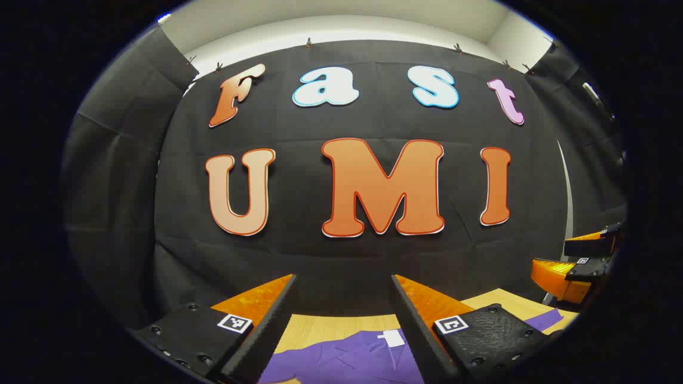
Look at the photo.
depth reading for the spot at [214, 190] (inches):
18.7
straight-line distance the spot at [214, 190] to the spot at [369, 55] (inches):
27.1
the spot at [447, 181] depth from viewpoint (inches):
17.0
